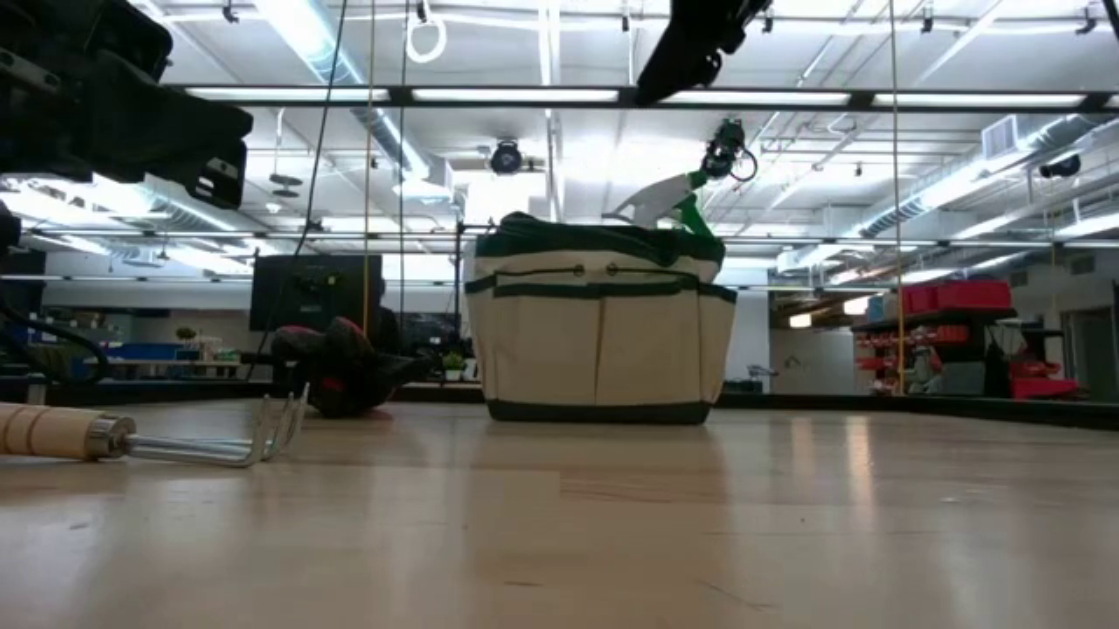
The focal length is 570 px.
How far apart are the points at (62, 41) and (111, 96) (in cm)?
5.6
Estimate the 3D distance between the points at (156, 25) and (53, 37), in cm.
5.8
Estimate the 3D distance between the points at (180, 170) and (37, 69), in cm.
8.8
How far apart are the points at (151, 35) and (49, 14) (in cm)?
5.1
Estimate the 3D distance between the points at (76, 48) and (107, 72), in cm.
4.2
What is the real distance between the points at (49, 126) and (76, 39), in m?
0.055
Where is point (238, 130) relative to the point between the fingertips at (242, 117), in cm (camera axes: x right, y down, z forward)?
-0.4, 0.7, 0.3
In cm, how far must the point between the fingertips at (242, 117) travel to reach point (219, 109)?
1.2
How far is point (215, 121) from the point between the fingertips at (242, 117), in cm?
1.4
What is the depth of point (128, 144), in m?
0.327
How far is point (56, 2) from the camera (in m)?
0.343
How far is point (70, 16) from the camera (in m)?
0.341
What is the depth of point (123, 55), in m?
0.368
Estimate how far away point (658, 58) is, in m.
0.470
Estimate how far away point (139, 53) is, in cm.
37.6
